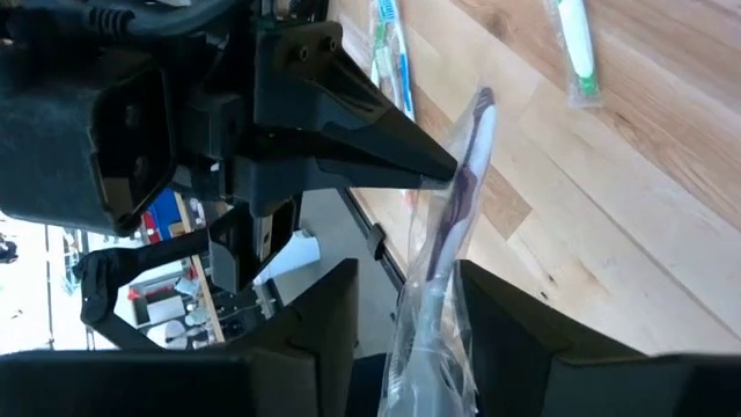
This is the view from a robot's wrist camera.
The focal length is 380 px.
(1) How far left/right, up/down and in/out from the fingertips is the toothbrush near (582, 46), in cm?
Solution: 12.5 centimetres to the right, 6.9 centimetres up, 16.6 centimetres forward
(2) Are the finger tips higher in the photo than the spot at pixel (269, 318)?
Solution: yes
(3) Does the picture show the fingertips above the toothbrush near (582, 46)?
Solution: no
